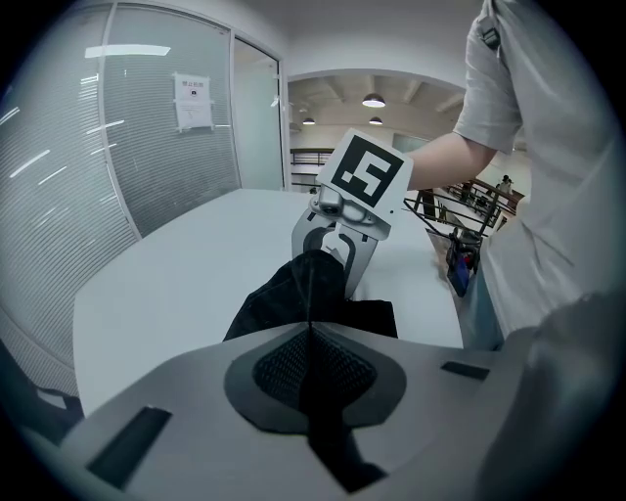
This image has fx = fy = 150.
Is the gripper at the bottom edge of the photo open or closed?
Closed, gripping dark cloth
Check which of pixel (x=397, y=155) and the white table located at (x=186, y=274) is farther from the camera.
The white table located at (x=186, y=274), by depth.
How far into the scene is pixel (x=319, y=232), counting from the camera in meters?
That's 0.205 meters.
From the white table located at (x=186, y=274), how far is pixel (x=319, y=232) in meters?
Somewhere around 0.318 meters.
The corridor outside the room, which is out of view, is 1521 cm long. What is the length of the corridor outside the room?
The corridor is 1521 cm long.
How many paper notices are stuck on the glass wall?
One
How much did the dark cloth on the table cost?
Can't tell from the photo
